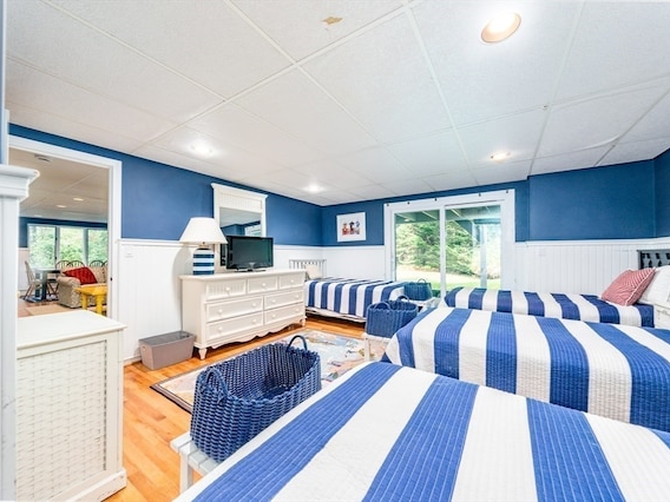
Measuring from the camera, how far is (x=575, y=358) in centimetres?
126

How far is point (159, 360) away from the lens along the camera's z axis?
2.61 meters

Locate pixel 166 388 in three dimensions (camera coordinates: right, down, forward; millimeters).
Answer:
(-1373, 1120, 2219)

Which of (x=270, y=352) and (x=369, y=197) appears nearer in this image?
(x=270, y=352)

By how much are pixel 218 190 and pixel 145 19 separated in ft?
8.26

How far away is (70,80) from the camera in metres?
1.65

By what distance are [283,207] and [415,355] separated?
3.79m

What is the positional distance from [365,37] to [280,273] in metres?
2.88

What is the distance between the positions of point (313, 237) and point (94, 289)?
3516mm

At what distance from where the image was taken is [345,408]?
2.79ft

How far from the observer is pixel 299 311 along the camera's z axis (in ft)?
13.1

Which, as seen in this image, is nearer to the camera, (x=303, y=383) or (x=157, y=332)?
(x=303, y=383)

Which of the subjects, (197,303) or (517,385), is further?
(197,303)

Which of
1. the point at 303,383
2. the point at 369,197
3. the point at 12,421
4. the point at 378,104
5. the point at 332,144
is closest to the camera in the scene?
the point at 12,421

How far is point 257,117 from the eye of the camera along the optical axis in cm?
212

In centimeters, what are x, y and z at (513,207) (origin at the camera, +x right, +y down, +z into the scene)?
(263, -64, 398)

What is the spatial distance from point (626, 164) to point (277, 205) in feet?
15.4

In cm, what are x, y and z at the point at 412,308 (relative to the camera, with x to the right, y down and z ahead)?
(72, 53, 254)

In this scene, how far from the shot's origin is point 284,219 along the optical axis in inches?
191

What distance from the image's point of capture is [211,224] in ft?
10.3

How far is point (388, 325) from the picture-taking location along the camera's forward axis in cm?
223

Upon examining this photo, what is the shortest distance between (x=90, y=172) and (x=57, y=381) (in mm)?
3314

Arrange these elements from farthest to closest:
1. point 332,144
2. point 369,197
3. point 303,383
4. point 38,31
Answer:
point 369,197
point 332,144
point 38,31
point 303,383
